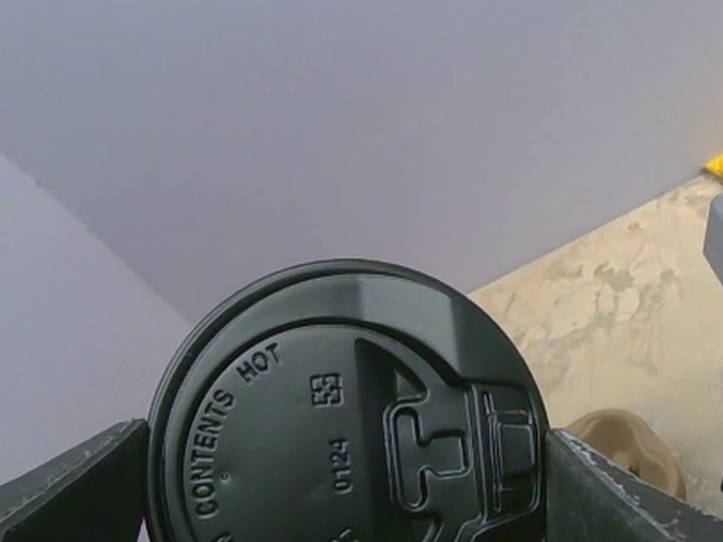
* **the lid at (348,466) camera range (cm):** 13
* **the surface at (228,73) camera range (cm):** 61
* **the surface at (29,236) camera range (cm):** 61
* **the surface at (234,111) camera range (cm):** 64
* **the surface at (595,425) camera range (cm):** 57
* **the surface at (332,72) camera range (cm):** 63
